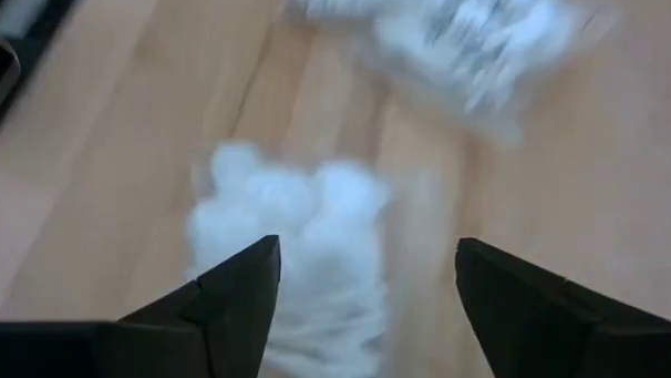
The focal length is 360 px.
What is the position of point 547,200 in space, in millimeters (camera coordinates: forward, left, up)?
(175, -104, -5)

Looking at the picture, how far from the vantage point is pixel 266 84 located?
19.5 cm

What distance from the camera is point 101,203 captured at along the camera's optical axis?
0.165 meters

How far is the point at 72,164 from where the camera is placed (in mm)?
172

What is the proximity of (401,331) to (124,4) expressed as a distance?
24.2 cm

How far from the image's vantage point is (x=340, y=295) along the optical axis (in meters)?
0.142

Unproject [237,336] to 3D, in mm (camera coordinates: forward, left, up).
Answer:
(71, 20, -30)

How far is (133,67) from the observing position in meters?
0.196

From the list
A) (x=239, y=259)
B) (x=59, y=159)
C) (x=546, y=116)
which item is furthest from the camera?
(x=546, y=116)

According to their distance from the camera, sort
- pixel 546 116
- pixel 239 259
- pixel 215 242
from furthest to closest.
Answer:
1. pixel 546 116
2. pixel 215 242
3. pixel 239 259

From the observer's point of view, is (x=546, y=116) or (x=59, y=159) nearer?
(x=59, y=159)

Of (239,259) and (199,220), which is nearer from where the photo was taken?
(239,259)

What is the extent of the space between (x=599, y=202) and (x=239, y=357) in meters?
0.184

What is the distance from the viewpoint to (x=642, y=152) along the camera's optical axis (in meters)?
0.187

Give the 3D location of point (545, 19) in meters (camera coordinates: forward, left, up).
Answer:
(0.175, -0.103, 0.083)

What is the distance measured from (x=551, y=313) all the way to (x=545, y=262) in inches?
4.50

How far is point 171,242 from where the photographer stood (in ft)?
0.524

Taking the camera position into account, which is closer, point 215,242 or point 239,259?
point 239,259

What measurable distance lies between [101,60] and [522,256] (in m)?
0.243

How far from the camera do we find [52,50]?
7.81 inches

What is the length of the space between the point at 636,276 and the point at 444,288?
89 millimetres

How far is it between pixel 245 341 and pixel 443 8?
181 mm

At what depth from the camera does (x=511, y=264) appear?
0.271ft
